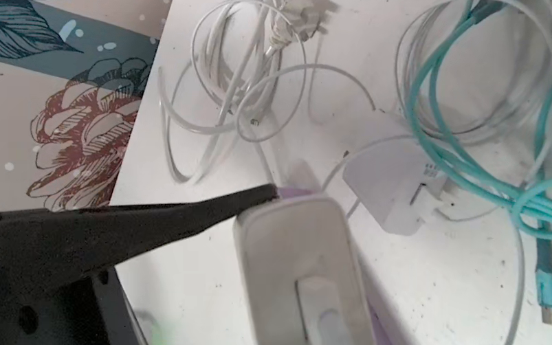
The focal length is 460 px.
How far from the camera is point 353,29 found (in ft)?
1.096

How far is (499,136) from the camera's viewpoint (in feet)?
0.771

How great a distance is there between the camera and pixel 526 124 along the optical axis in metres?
0.223

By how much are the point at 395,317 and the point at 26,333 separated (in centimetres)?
20.0

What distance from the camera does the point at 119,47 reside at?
687mm

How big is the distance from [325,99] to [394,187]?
0.098 metres

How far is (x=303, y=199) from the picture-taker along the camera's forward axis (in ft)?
0.373

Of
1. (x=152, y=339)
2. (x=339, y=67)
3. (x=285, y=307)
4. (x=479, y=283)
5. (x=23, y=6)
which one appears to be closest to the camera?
(x=285, y=307)

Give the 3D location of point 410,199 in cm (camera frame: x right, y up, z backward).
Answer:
(8.3, -1.5, -27.8)

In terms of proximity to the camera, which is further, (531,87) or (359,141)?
(359,141)

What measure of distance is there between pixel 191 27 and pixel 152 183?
0.182 meters

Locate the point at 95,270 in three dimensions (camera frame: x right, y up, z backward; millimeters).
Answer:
(-53, -26, -153)

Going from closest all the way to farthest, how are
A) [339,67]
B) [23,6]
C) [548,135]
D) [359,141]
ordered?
[548,135] < [359,141] < [339,67] < [23,6]

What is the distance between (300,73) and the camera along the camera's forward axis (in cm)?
38.3

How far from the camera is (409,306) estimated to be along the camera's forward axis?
273mm

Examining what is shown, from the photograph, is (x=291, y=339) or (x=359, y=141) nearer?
(x=291, y=339)

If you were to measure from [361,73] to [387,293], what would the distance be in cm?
13.9

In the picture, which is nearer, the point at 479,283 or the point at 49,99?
the point at 479,283

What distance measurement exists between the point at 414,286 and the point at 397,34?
15.2 centimetres

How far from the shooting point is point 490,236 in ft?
0.771

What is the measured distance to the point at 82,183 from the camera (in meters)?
0.741

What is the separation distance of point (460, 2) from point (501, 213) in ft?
0.391

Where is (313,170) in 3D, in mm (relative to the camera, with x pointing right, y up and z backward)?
(31, 3, -355)
